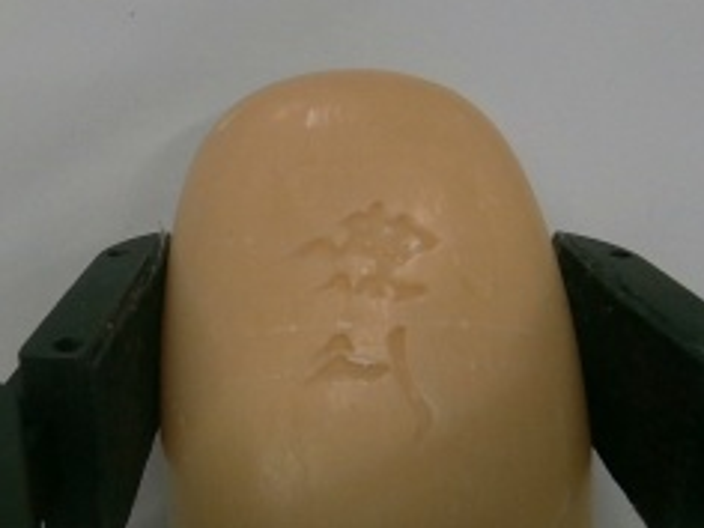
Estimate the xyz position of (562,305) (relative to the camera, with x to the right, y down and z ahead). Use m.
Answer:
(0.025, 0.005, 0.082)

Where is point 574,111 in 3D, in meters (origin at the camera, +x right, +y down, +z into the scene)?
(0.044, -0.031, 0.133)

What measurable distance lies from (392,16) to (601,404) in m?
0.093

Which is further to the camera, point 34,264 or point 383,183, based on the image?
point 34,264

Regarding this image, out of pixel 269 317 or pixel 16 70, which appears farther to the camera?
pixel 16 70

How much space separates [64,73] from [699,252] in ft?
0.418

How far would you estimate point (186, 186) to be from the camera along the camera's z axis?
0.086 metres

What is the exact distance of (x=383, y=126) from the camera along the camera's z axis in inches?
3.27

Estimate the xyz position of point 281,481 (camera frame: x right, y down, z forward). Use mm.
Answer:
(-7, 22, 66)

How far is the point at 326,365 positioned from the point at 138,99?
0.082m

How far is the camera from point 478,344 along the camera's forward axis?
72 millimetres

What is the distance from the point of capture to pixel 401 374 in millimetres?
69

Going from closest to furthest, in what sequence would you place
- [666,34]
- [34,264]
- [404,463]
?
[404,463] → [34,264] → [666,34]

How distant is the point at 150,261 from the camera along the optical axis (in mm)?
84

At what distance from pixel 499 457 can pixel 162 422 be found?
39mm

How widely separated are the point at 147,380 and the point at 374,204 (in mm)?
35

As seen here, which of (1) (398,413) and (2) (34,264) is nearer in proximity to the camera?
(1) (398,413)

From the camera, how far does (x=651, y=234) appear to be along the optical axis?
4.87 inches

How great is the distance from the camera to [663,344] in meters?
0.072

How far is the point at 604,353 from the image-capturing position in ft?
0.270

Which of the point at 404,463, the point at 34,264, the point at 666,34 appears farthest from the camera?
the point at 666,34

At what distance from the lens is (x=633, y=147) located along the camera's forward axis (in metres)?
0.131

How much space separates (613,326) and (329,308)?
0.035 metres
